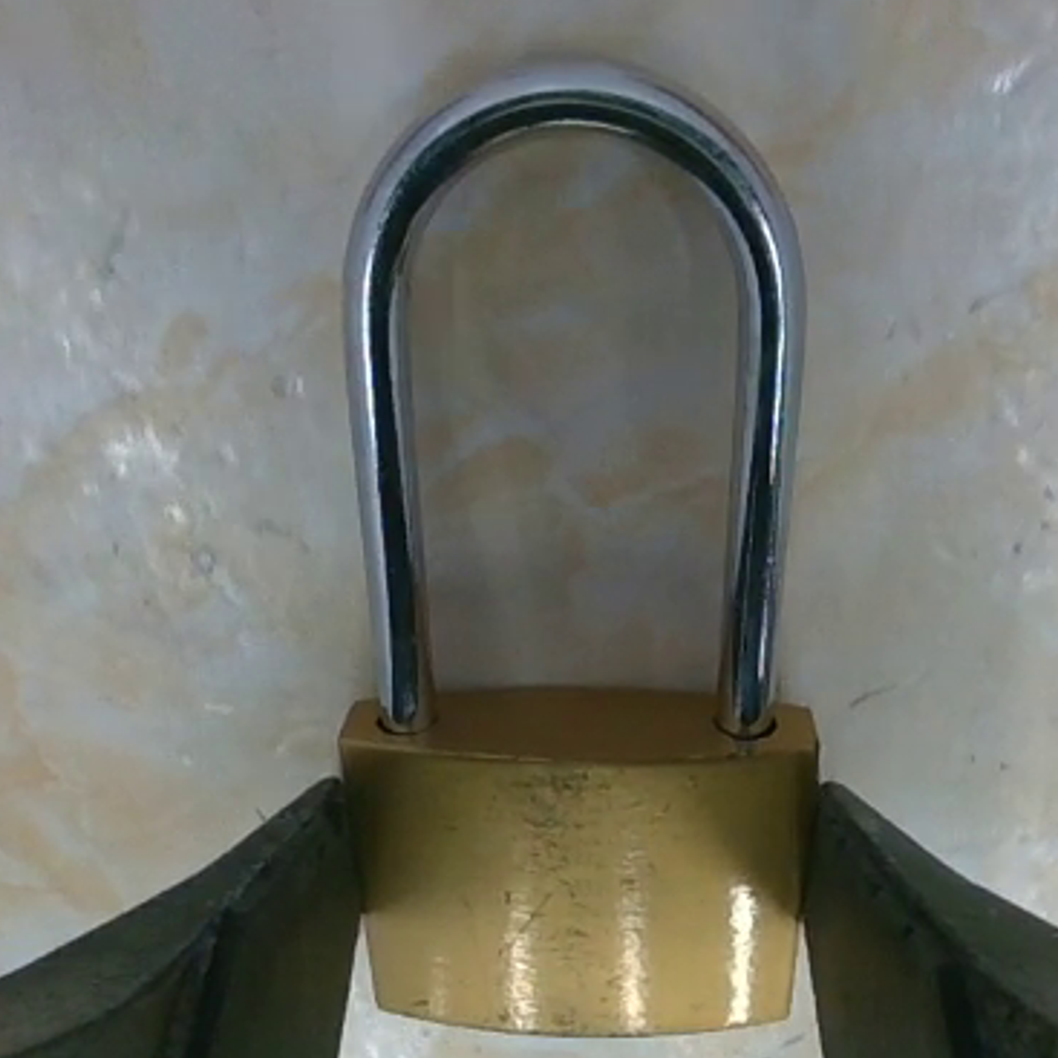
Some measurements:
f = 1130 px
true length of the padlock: 11.2 centimeters.
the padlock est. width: 4.7 centimeters.
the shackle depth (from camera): 10.5 centimeters.
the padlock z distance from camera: 13.6 centimeters.
